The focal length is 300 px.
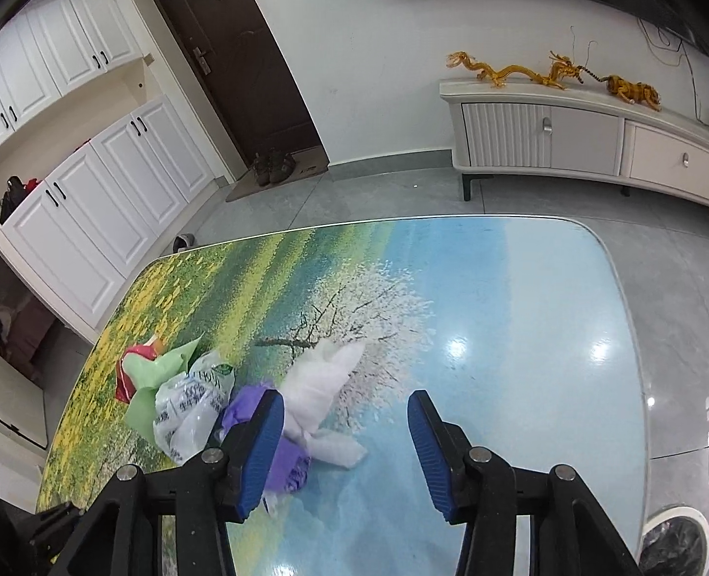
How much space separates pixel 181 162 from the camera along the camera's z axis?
1753mm

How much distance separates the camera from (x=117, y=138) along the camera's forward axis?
1.242 meters

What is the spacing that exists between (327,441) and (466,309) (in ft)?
0.361

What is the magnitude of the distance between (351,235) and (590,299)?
19.4cm

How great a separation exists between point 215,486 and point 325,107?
1.411 m

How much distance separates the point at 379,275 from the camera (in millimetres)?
215

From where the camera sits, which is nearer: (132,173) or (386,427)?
(386,427)

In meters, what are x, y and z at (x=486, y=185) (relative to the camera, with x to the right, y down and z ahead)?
(0.520, -0.419, 1.071)

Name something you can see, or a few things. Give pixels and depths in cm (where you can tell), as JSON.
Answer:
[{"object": "purple wrapper", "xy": [248, 407]}, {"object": "white TV cabinet", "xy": [571, 137], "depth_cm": 69.1}, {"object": "dark liner", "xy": [674, 554]}, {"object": "white bag", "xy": [321, 387], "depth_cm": 14.6}]

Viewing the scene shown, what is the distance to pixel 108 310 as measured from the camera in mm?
1281

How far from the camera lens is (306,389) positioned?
14.3 centimetres

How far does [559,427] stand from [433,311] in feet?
0.333

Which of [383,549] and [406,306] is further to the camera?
[406,306]

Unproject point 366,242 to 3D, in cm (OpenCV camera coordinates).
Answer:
(1.0, -3.7, 24.5)

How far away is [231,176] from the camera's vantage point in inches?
80.96

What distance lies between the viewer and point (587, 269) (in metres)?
0.161

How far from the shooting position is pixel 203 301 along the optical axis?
0.270 meters

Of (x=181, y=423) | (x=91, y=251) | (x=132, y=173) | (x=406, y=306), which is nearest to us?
(x=181, y=423)
